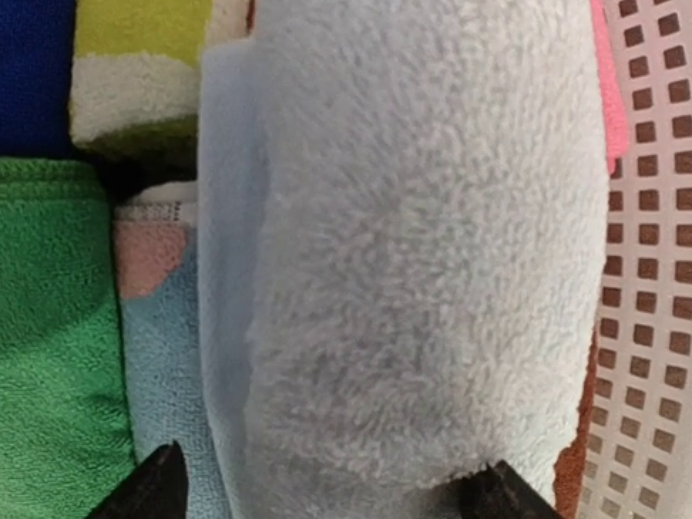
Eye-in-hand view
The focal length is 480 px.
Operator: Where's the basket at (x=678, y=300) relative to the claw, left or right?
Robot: right
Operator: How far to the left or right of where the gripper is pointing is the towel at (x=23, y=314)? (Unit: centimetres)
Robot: left: 7.8
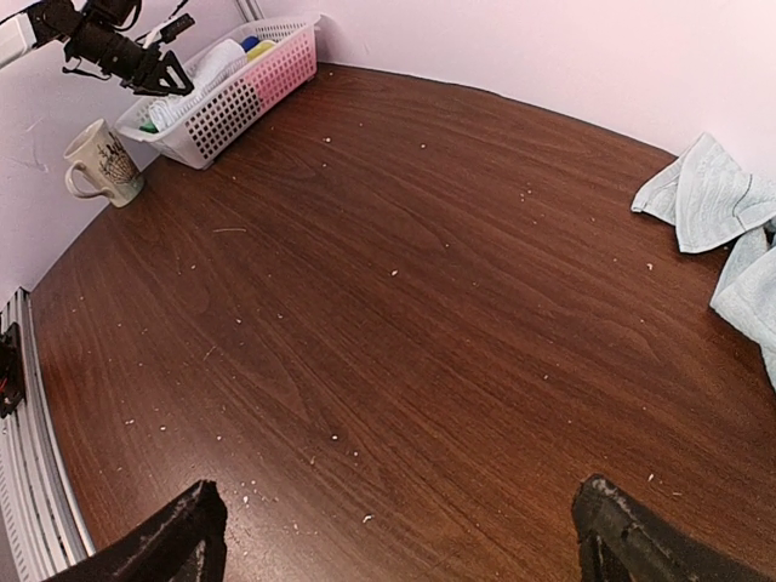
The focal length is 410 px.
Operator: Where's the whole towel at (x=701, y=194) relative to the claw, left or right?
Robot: right
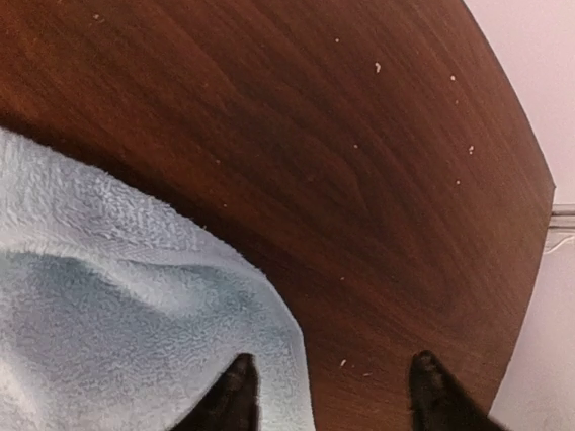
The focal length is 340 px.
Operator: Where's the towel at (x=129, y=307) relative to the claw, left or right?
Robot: left
